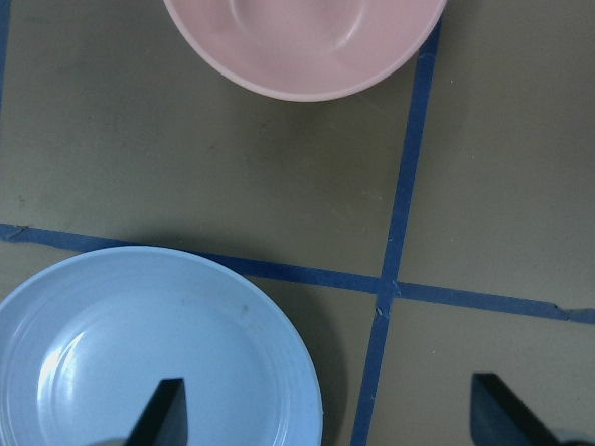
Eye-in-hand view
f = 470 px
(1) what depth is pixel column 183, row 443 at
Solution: Estimated at 142 millimeters.
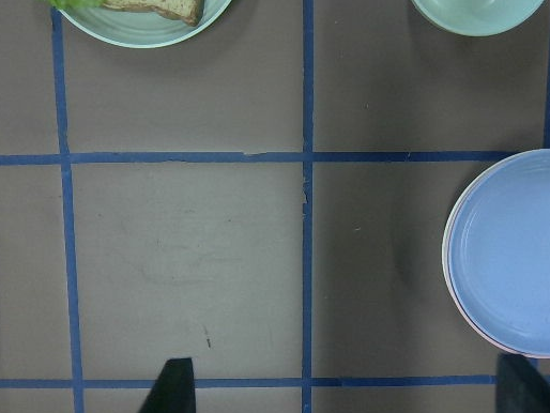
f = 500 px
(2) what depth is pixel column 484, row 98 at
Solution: Estimated at 480 millimeters.
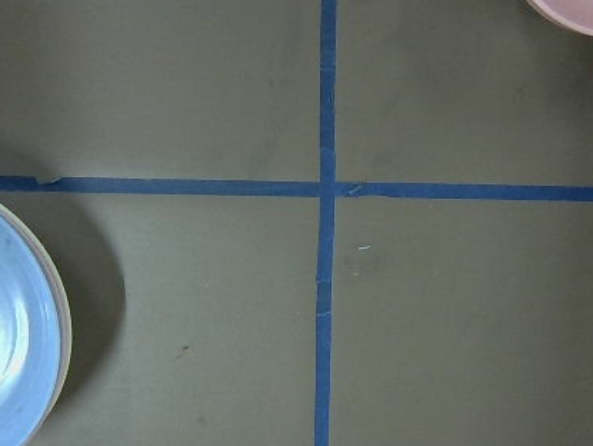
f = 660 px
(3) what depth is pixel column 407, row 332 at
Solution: Estimated at 445 millimeters.
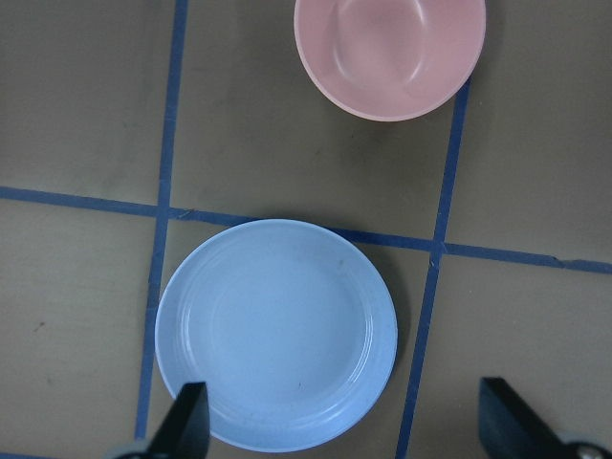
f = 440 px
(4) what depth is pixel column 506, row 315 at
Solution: Estimated at 395 millimeters.
